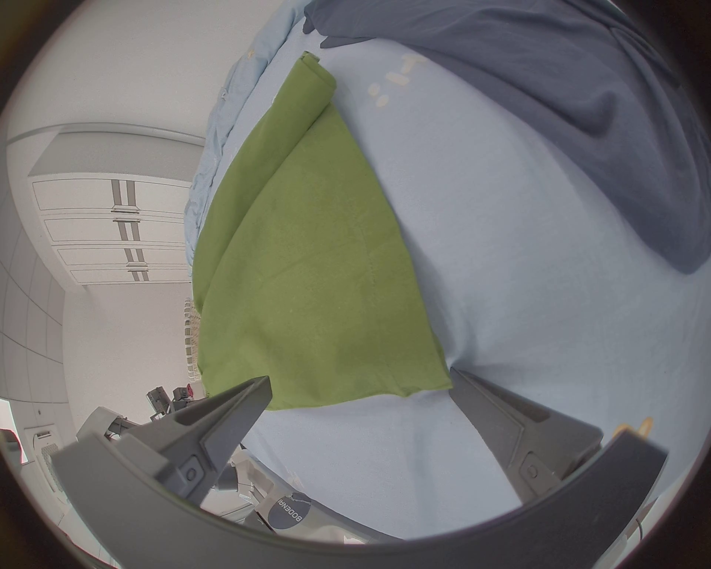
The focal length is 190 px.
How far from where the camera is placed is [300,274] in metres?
0.132

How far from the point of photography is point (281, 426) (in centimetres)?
19.6

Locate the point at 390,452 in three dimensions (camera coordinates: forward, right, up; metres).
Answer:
(0.097, 0.023, -0.106)

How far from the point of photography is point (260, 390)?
0.080 metres

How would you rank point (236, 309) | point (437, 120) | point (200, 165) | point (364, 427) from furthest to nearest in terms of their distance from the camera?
point (200, 165), point (236, 309), point (364, 427), point (437, 120)

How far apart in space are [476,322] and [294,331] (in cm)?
12.0

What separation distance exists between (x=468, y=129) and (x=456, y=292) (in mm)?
78

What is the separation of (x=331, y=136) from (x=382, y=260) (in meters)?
0.099

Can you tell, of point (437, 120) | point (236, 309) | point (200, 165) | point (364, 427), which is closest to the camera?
point (437, 120)

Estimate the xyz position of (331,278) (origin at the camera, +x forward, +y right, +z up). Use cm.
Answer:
(11.5, -1.4, 0.4)

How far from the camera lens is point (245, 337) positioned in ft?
0.622

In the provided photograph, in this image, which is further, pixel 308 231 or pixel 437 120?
pixel 308 231

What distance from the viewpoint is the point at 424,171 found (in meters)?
0.083

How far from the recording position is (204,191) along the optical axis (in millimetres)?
612

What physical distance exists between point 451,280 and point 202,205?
0.993 m

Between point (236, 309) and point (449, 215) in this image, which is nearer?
point (449, 215)

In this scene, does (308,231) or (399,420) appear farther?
(308,231)

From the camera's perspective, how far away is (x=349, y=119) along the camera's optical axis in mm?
115

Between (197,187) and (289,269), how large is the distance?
87.9 cm

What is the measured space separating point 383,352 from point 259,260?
133mm

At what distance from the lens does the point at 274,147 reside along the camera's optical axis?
0.133 m

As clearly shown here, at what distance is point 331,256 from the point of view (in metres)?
0.115

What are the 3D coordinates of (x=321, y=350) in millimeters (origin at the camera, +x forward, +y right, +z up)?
(125, -22, -44)
